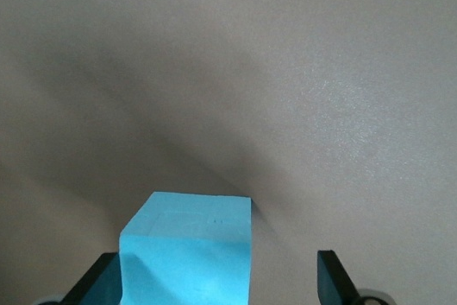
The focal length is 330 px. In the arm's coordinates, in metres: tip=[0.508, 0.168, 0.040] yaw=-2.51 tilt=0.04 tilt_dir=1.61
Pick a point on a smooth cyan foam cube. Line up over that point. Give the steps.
Smooth cyan foam cube: at (186, 271)
Spot straight below the gripper: (219, 255)
Offset right in the image ≈ -0.013 m
Offset up in the image ≈ -0.001 m
Image right, in the arm's axes = (cos(yaw), sin(yaw)) = (cos(-2.51), sin(-2.51)) = (-0.807, -0.590)
Image up, in the arm's axes = (-sin(yaw), cos(yaw)) = (0.590, -0.807)
Move = offset right × image right + offset up × image up = -0.013 × (-0.807, -0.590) + (-0.001) × (0.590, -0.807) = (0.010, 0.008) m
New position = tip + move = (0.508, 0.168) + (0.010, 0.008) = (0.518, 0.176) m
Distance to move = √(0.010² + 0.008²) = 0.013 m
Already lined up (within 0.02 m)? 0.013 < 0.02, so yes
